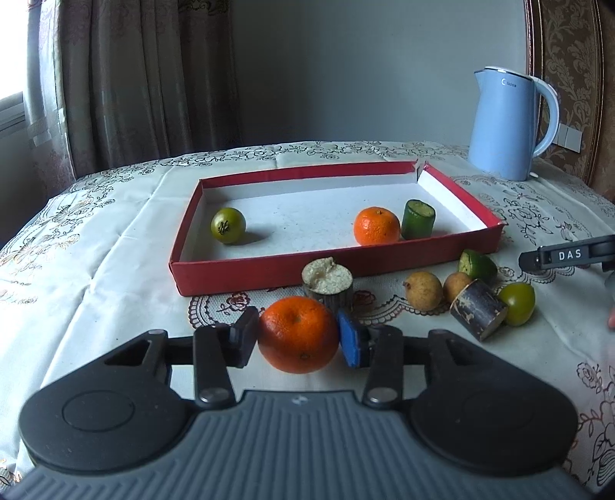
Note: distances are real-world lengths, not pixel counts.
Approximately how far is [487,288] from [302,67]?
3.762ft

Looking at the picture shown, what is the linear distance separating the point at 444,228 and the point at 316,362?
23.6 centimetres

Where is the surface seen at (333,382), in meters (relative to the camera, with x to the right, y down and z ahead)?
(0.020, 0.082, 0.154)

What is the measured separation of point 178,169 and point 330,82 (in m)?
0.83

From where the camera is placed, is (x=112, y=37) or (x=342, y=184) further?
(x=112, y=37)

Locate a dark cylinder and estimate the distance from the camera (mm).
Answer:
[479,309], 161 mm

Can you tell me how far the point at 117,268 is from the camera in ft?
0.80

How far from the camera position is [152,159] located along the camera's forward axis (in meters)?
0.78

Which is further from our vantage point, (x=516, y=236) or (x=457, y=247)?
(x=516, y=236)

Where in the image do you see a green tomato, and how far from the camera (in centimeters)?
(516,304), 16.4 centimeters

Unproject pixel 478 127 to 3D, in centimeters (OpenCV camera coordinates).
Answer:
(37.4, -24.0, 47.7)

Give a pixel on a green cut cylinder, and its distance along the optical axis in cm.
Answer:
[418,219], 26.1 cm

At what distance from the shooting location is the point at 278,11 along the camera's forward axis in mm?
914

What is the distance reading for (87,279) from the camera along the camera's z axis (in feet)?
0.75

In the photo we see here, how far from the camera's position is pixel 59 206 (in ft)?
1.32

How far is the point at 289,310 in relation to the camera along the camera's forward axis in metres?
0.14

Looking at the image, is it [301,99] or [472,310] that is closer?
[472,310]

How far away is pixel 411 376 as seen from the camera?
0.15 metres

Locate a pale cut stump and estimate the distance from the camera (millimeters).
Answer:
(326, 282), 189 millimeters

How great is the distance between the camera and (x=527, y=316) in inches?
6.35

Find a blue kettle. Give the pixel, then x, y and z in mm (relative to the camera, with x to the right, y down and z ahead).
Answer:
(507, 123), at (409, -235, 417)

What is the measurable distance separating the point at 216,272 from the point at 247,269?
2.3 centimetres

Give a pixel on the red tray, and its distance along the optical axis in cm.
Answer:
[268, 271], 21.0 cm
